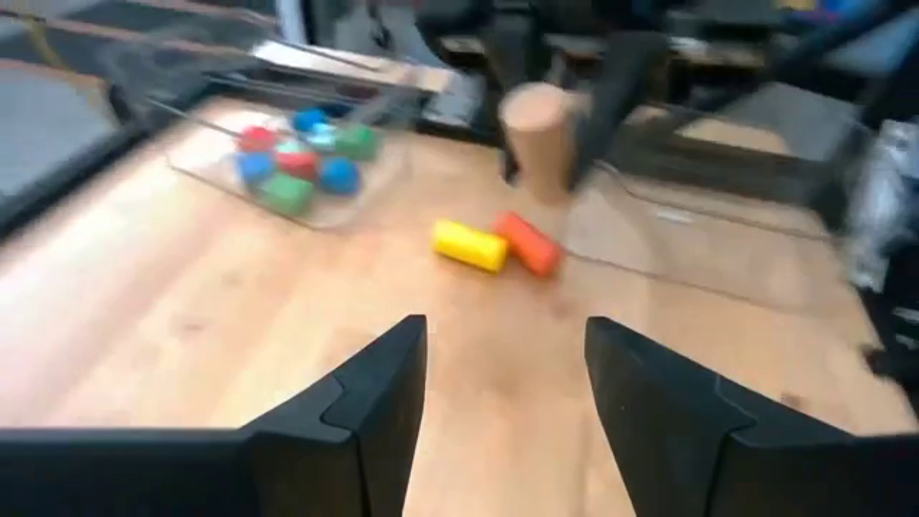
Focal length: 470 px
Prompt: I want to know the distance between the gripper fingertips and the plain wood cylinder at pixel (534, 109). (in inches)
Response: 5.5 in.

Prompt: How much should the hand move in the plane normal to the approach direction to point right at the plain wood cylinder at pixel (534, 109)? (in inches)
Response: Right 0.9 in, then up 1.9 in.

